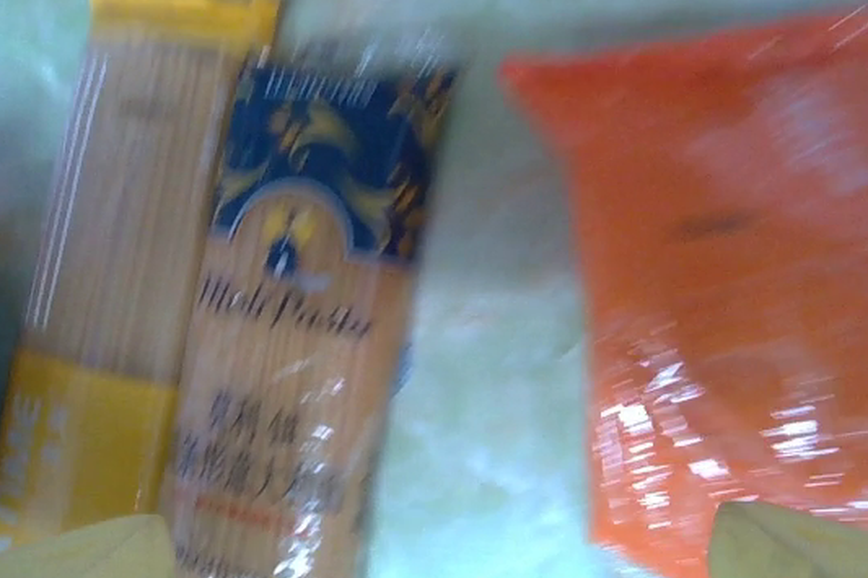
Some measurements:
Prompt: Please give the three-axis offset from the jaws to the orange bag at (756,175).
(A) right 7.6 cm; up 3.4 cm; forward 7.9 cm (B) right 7.6 cm; down 3.4 cm; forward 7.9 cm (C) left 7.6 cm; up 3.4 cm; forward 7.9 cm (D) left 7.6 cm; down 3.4 cm; forward 7.9 cm
Response: A

